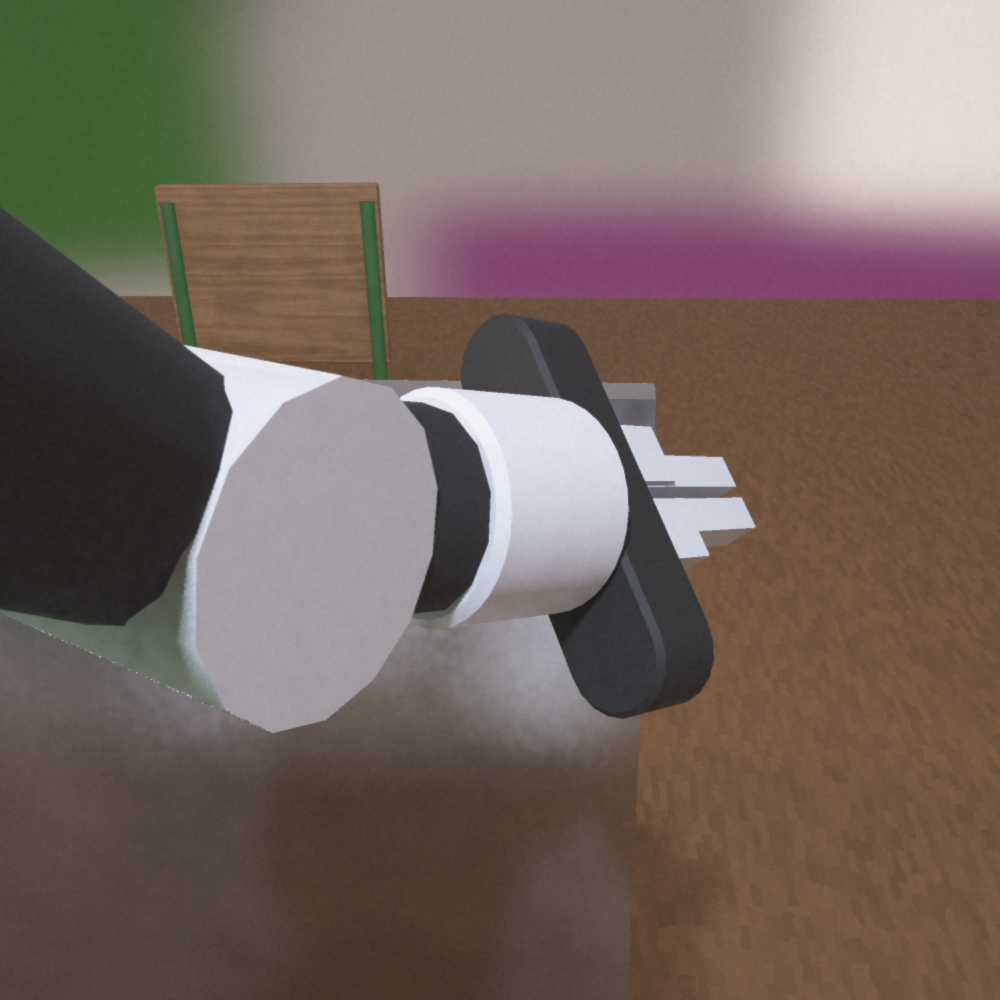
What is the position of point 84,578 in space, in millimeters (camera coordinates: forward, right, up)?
(168, -71, -13)

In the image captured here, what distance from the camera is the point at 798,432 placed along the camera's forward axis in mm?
2915

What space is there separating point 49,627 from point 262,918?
0.392 metres

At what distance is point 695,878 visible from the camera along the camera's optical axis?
1409 millimetres

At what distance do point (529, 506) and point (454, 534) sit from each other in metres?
0.024

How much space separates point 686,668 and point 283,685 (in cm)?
13.9

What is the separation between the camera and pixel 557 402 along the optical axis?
310 millimetres

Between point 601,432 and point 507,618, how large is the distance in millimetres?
64

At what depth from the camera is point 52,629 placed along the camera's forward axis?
0.224 meters

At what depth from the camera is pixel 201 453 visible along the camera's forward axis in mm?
180

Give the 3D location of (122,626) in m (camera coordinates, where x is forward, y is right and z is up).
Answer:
(0.202, -0.077, -0.026)

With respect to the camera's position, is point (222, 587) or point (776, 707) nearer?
point (222, 587)

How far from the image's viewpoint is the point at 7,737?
0.516 m

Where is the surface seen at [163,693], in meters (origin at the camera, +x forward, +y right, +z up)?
(0.492, -0.168, -0.097)

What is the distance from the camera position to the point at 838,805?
1.533m

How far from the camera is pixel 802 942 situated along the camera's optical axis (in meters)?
1.308

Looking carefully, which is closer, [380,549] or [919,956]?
[380,549]

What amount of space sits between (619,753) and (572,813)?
46 mm

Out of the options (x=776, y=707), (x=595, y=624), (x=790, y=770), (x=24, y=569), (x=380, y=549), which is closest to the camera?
(x=24, y=569)

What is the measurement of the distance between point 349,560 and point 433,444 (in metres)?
0.048

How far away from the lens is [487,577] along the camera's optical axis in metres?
0.270

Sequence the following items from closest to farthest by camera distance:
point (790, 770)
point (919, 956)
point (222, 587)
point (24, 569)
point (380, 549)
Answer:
point (24, 569), point (222, 587), point (380, 549), point (919, 956), point (790, 770)
